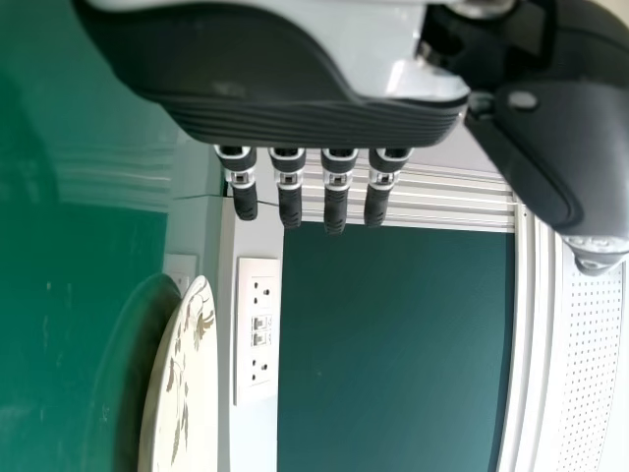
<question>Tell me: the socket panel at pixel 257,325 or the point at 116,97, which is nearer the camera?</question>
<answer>The point at 116,97</answer>
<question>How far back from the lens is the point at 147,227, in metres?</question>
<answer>Around 0.185 metres</answer>
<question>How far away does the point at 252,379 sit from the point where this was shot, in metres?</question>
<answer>Around 0.505 metres</answer>
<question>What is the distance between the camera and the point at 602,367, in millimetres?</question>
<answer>Around 701 millimetres</answer>
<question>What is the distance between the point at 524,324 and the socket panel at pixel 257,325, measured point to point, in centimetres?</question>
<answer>Around 48.9 centimetres</answer>
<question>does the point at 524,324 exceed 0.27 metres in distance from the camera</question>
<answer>Yep</answer>
